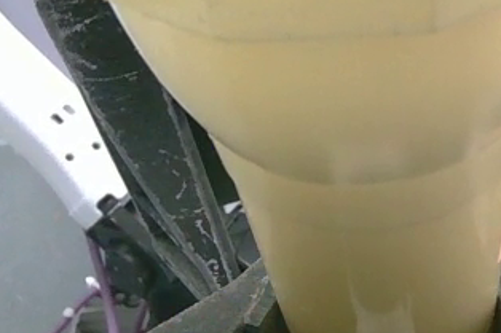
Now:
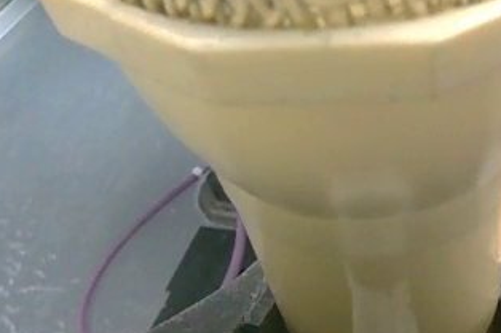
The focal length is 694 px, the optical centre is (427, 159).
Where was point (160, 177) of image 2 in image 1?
[27, 330]
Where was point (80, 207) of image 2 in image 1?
out of view
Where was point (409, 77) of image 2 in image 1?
moved
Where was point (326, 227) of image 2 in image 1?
moved
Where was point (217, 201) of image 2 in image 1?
out of view
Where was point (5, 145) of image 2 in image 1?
out of view
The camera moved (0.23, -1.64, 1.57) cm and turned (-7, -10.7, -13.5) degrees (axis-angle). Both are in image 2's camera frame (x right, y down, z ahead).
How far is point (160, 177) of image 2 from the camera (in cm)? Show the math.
Same point in image 1: (27, 330)
Lens distortion: small
Without the rotation = (27, 330) rotated by (7, 10.7, 13.5) degrees = (172, 159)
Disparity in y = 159 − 177 = -18 px
Pixels from centre = 159 − 159 = 0 px
Depth = (focal length × move down − pixels from centre × move ahead) ÷ disparity = (694 × (-1.64) − 0 × 1.57) ÷ (-18) = (-1138.16 − 0) ÷ (-18) = -1138.16 ÷ (-18) = 63.2 cm
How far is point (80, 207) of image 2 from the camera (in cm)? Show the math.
Same point in image 1: out of view, so can't triangulate
Estimated depth ≈ 62.2 cm
